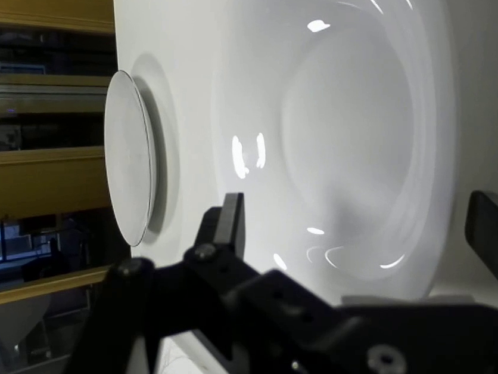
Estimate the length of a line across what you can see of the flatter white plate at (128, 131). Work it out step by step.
Physical span ≈ 24.5 cm
Edges: (126, 72), (136, 245)
Apparent span = √((136 - 126)² + (245 - 72)²) = 173 px
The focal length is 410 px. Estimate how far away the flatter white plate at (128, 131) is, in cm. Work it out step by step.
Distance from the camera = focal length · physical span / apparent span = 410 · 24.5 / 173 = 58.1 cm
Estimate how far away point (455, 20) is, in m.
0.186
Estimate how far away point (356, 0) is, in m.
0.220
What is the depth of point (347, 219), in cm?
25.0
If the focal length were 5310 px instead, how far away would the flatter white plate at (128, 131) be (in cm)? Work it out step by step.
Distance from the camera = focal length · physical span / apparent span = 5310 · 24.5 / 173 = 752.0 cm
